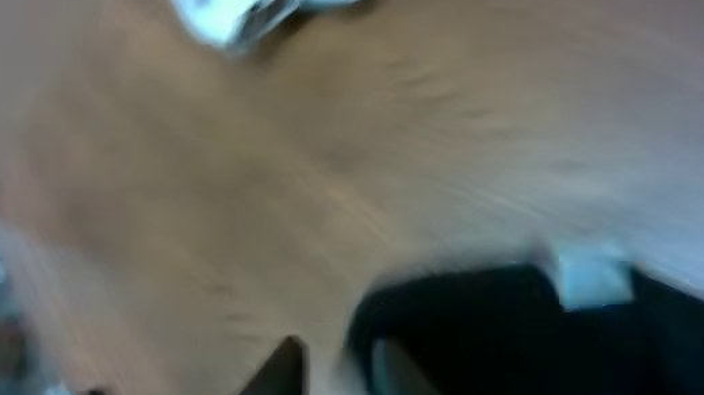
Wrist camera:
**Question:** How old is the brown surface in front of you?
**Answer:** I can't tell its age from the photo.

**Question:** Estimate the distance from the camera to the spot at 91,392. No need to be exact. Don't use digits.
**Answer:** Fifty centimetres.

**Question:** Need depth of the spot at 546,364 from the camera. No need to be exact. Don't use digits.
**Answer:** Twenty-nine centimetres.

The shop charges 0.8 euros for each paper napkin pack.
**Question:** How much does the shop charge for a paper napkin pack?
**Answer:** 0.8 euros

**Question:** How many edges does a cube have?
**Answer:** A cube has 12 edges.

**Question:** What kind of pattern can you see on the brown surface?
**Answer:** It has blurry streaks and darker patches that look like wood grain.

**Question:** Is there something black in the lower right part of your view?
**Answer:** Yes, there is a large black shape in the lower right.

